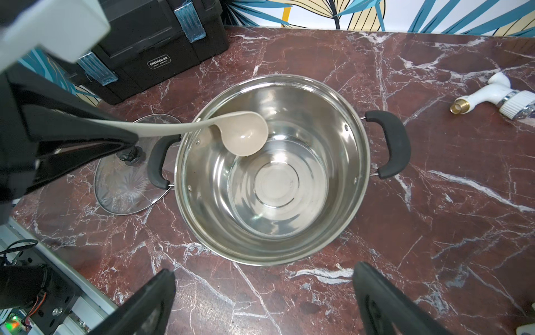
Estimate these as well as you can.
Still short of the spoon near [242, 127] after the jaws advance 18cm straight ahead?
yes
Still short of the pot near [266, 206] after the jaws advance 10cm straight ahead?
yes
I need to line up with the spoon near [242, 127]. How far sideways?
3.9cm left
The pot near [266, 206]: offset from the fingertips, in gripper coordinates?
0.5cm right, 12.8cm down, 21.3cm forward
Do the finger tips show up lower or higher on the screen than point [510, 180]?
lower
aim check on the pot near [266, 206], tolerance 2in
no
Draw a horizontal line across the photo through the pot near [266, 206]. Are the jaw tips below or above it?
below
